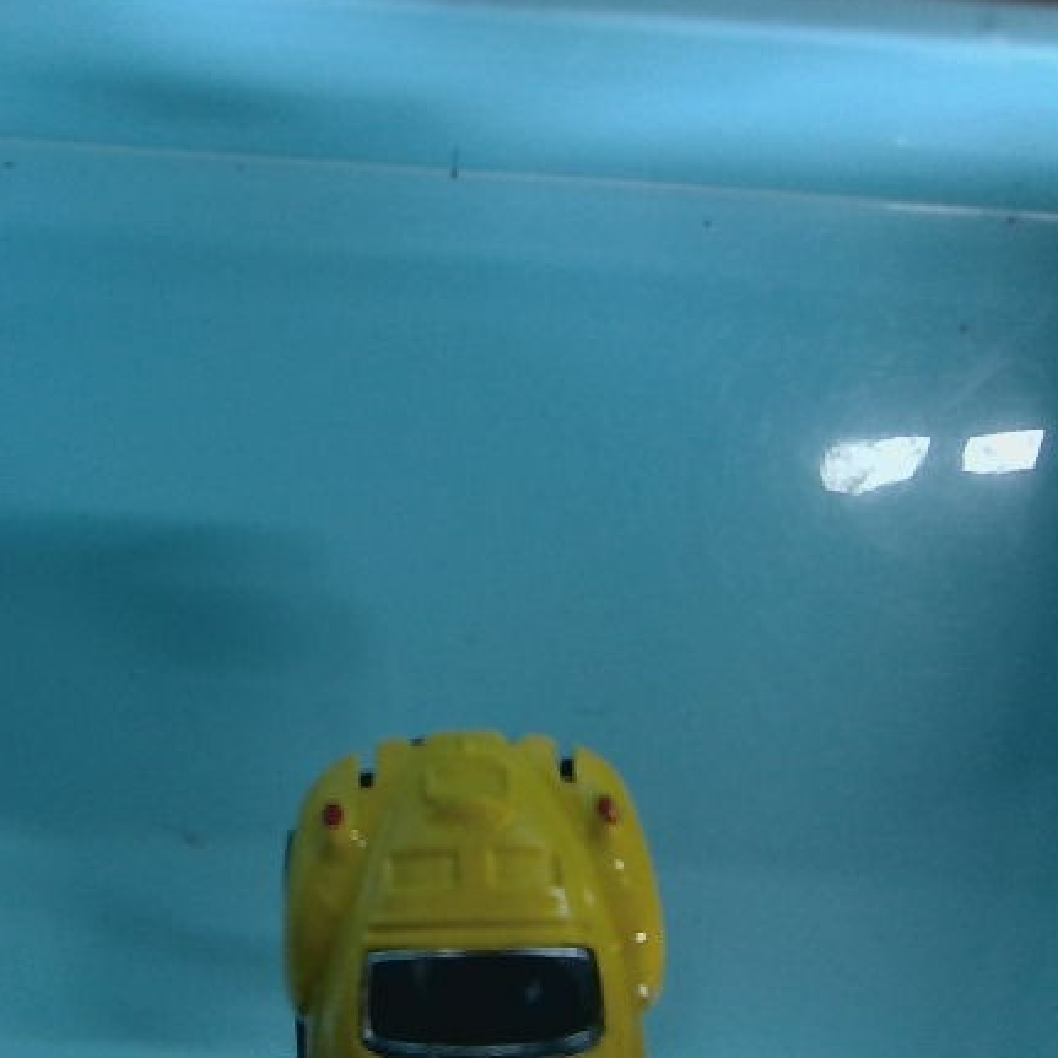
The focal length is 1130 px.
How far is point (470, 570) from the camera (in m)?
0.210
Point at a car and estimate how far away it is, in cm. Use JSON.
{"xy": [472, 924], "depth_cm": 12.1}
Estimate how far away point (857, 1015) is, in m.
0.232
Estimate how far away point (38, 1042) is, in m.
0.232
